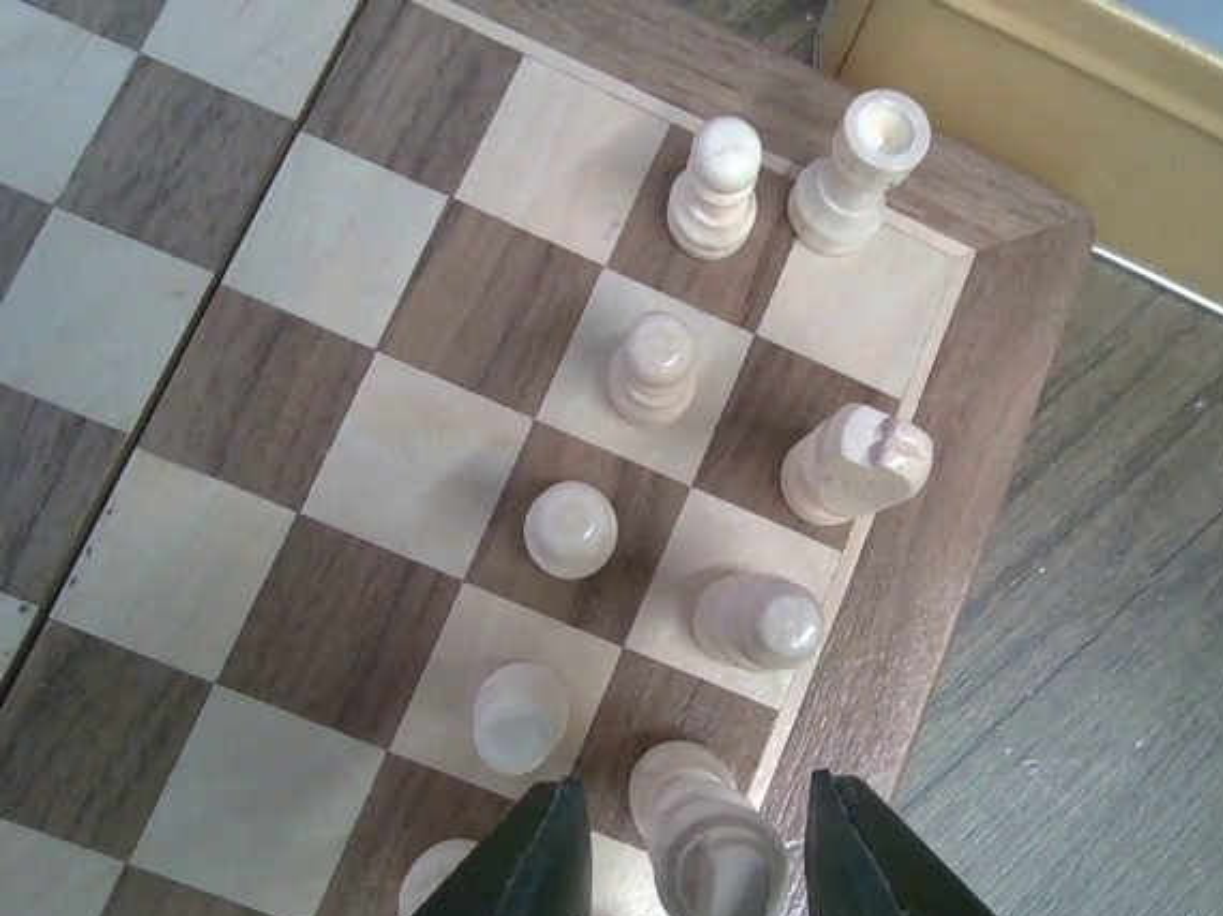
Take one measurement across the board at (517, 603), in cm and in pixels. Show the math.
True size ≈ 12.3 cm
Endpoints: (119, 476), (813, 698)
Size in pixels = √((813 − 119)² + (698 − 476)²) = 729 px
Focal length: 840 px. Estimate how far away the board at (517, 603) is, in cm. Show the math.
Depth = focal length × true size / size in pixels = 840 × 12.3 / 729 = 14.2 cm
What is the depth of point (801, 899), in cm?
14.7
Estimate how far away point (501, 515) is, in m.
0.145
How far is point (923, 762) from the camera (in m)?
0.176
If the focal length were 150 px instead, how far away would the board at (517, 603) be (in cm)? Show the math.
Depth = focal length × true size / size in pixels = 150 × 12.3 / 729 = 2.5 cm
